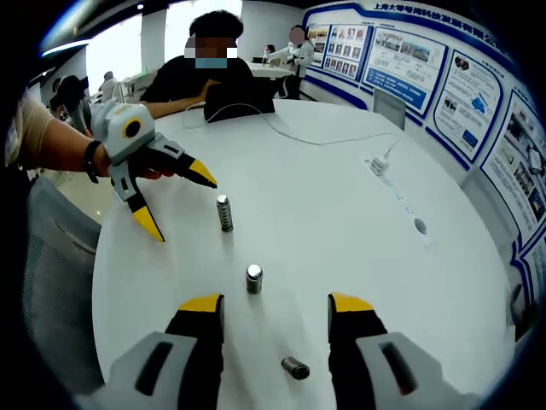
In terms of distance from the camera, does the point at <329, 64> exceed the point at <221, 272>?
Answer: Yep.
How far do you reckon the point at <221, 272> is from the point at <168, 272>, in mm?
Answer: Taking depth into account, the point at <221, 272> and the point at <168, 272> are 70mm apart.
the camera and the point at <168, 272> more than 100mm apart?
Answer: Yep.
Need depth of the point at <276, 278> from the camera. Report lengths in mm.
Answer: From the viewpoint of this photo, the point at <276, 278> is 204mm away.
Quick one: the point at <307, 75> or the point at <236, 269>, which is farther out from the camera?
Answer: Of the pair the point at <236, 269> and the point at <307, 75>, the one farther out is the point at <307, 75>.
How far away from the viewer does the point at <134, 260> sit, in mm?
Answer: The z-distance from the camera to the point at <134, 260> is 184mm.
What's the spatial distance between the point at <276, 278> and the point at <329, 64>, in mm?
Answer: A straight line from the point at <276, 278> to the point at <329, 64> would be 3681mm long.
